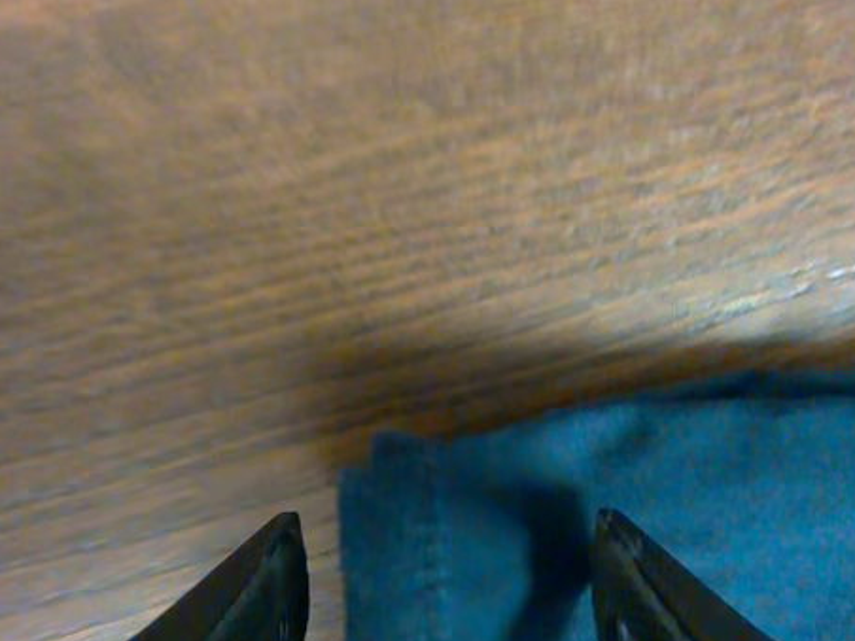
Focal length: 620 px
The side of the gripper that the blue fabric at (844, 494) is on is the right.
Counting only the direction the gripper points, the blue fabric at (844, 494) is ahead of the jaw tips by 2.8 centimetres.
